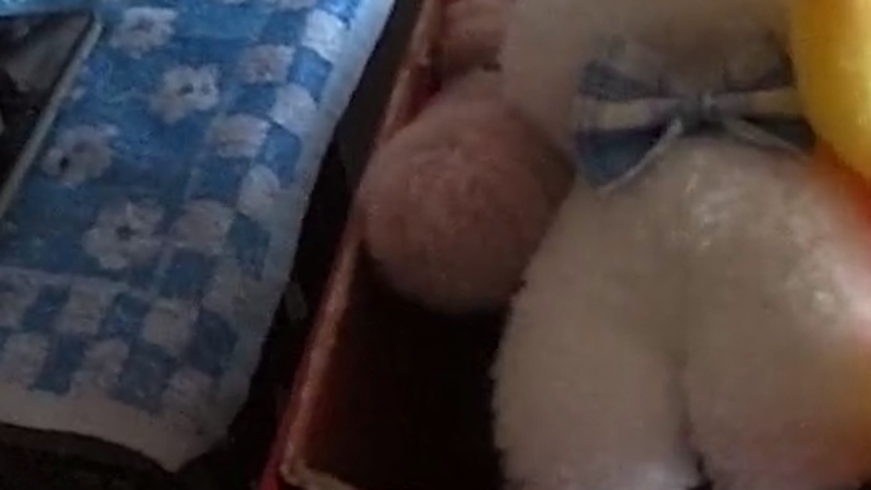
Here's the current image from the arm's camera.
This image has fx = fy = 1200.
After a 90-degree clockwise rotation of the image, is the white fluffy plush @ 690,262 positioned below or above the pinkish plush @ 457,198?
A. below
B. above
A
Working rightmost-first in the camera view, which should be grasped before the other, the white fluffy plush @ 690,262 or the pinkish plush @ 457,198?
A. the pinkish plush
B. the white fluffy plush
B
